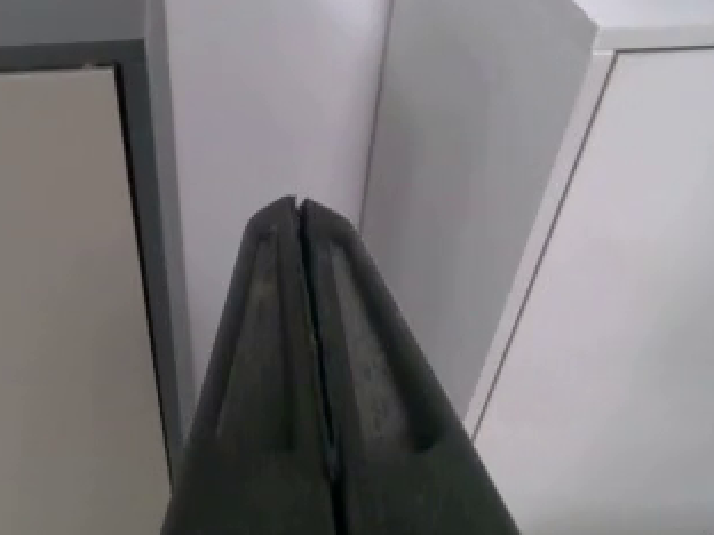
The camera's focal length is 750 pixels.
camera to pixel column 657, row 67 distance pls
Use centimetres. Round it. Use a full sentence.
Pixel column 657, row 67 has a depth from the camera of 34 centimetres.
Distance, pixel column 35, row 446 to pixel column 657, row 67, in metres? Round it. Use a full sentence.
The direct distance between pixel column 35, row 446 and pixel column 657, row 67 works out to 0.40 metres.
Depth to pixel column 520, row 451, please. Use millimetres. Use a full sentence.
The depth of pixel column 520, row 451 is 534 millimetres.
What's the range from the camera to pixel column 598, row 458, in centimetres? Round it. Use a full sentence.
The camera sees pixel column 598, row 458 at a depth of 56 centimetres.
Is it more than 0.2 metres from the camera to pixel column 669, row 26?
yes
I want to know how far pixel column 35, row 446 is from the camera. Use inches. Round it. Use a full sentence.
The range from the camera to pixel column 35, row 446 is 17 inches.
